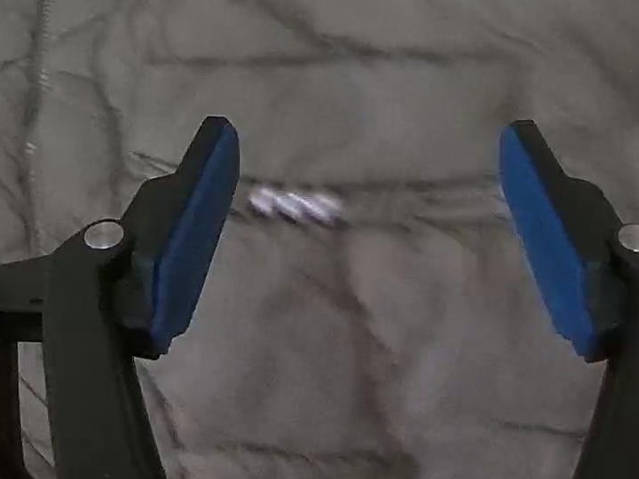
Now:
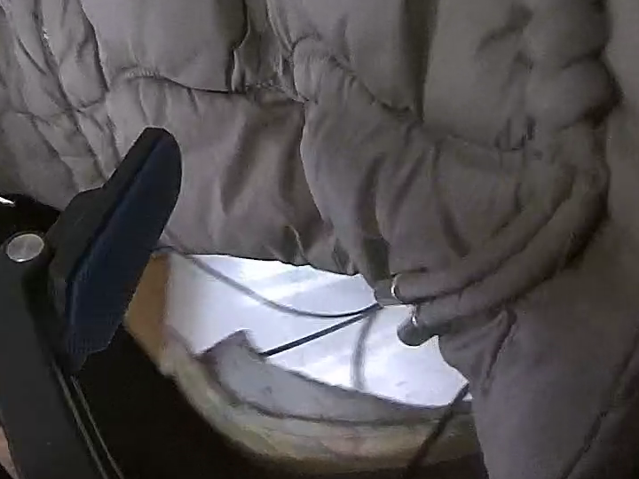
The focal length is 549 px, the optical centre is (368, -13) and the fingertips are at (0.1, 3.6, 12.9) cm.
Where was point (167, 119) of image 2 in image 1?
out of view
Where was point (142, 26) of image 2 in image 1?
[254, 415]
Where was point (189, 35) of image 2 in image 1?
[317, 423]
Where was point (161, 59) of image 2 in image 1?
[281, 440]
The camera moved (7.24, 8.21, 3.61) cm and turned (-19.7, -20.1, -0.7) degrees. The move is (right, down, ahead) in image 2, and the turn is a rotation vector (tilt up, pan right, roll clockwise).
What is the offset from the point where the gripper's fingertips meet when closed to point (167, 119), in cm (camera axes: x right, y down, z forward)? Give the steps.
Same point in image 1: out of view, so can't triangulate
Depth by eye ≈ 15.1 cm
Right of the camera ≈ -5.9 cm
Down from the camera ≈ 3.9 cm
From the fingertips = (right, down, depth) - fingertips = (-5.9, 3.9, 15.1) - (0.1, 3.6, 12.9) = (-6.0, 0.3, 2.2) cm
Would the fingertips close on that exact spot? no
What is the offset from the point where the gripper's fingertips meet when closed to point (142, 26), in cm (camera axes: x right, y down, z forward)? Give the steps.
Same point in image 1: (254, 415)
Lens distortion: too large to triangulate
Depth by eye ≈ 15.0 cm
Right of the camera ≈ -6.6 cm
Down from the camera ≈ 1.1 cm
From the fingertips = (right, down, depth) - fingertips = (-6.6, 1.1, 15.0) - (0.1, 3.6, 12.9) = (-6.7, -2.5, 2.1) cm
Would the fingertips close on that exact spot? no
